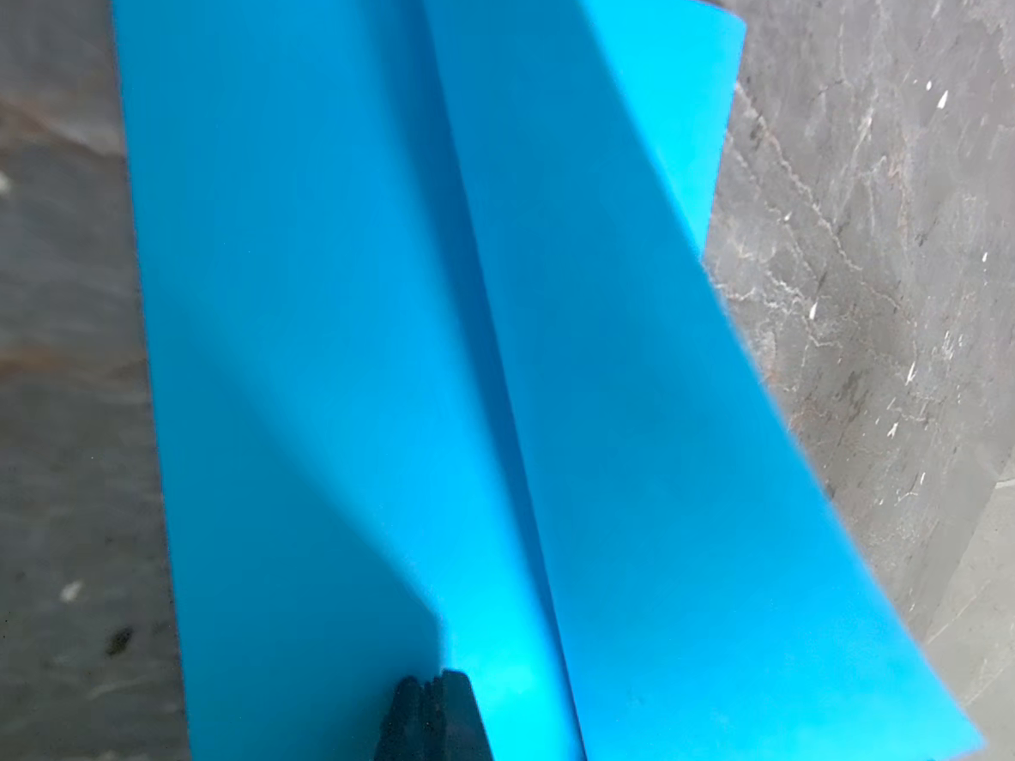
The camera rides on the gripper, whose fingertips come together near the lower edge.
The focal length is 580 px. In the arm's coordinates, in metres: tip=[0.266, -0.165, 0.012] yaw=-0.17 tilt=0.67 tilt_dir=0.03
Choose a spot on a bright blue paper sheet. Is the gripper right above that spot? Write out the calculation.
Bright blue paper sheet: at (482, 468)
Spot straight below the gripper: (413, 702)
Offset right in the picture ~ 0.010 m
Offset up in the picture ~ 0.039 m
Picture right, in the arm's axes = (cos(yaw), sin(yaw)) = (cos(-0.17), sin(-0.17)) = (0.986, -0.169)
Picture up, in the arm's axes = (-sin(yaw), cos(yaw)) = (0.169, 0.986)
Move = offset right * picture right + offset up * picture up = 0.010 * (0.986, -0.169) + 0.039 * (0.169, 0.986) = (0.016, 0.037) m
Goal = tip + move = (0.266, -0.165) + (0.016, 0.037) = (0.282, -0.128) m
Length of the move = sqrt(0.016**2 + 0.037**2) = 0.040 m
Lined up (within 0.02 m)? 0.040 >= 0.02, so no
